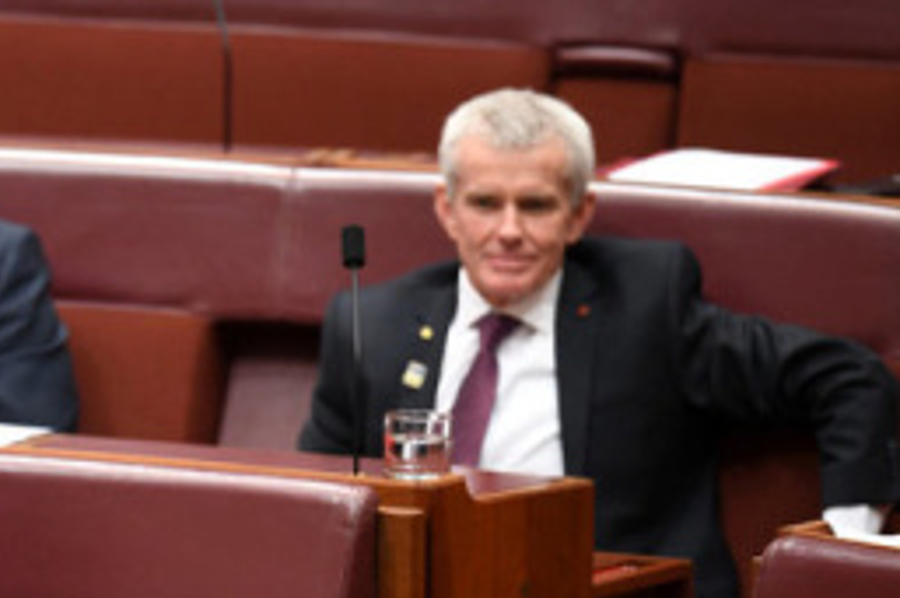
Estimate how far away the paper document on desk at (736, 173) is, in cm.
1983.9
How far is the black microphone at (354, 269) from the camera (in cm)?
1920.2
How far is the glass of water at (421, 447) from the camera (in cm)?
1914.2
